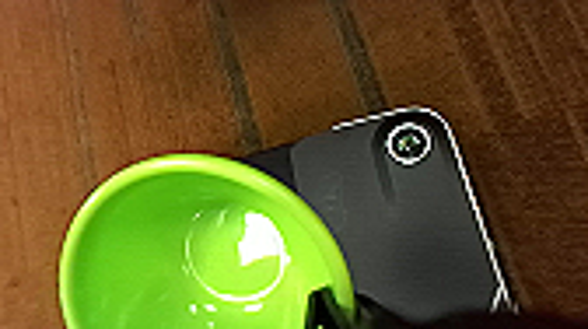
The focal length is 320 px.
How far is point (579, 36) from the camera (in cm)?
60.9
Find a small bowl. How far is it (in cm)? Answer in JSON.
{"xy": [201, 253], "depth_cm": 18.3}
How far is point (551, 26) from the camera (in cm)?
62.6
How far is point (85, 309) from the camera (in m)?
0.159
